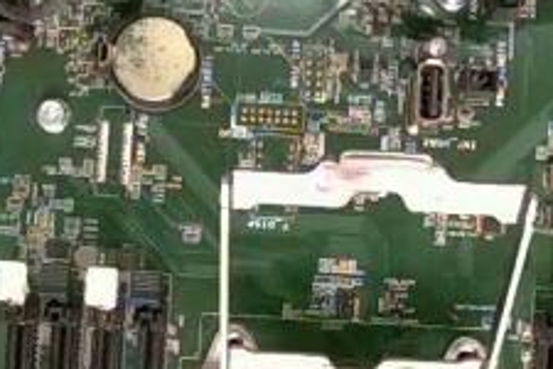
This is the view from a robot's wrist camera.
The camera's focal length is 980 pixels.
**Question:** To reach the cpu cover at x=377, y=188 in this image, which way should the coin battery go vertically?
**Answer:** down

**Question:** Does the width of the coin battery fall short of 50 mm? Yes or no?
**Answer:** yes

**Question:** If the robot picked up the cpu cover at x=377, y=188, which horizontal direction would it need to carry it to reach the coin battery?
**Answer:** left

